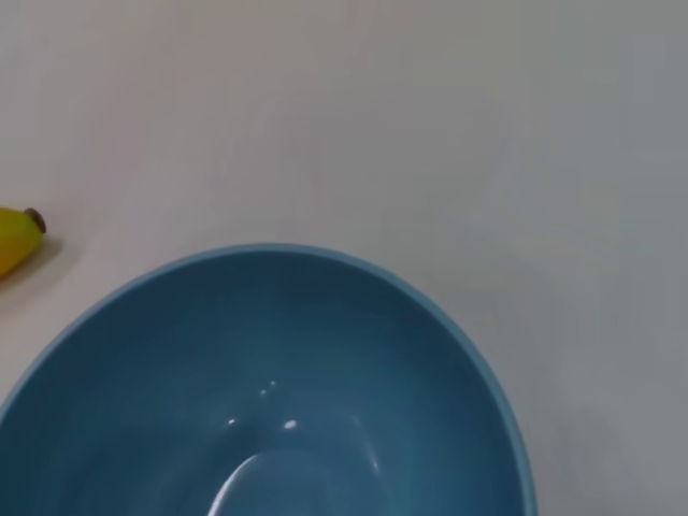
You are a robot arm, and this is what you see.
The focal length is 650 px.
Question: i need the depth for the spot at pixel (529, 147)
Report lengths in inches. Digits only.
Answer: 11.6

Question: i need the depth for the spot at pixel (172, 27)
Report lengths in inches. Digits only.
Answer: 14.1

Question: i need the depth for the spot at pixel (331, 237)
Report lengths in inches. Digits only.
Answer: 11.3

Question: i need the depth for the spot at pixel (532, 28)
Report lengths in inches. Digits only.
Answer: 12.9

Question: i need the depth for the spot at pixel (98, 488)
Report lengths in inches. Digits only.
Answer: 8.3

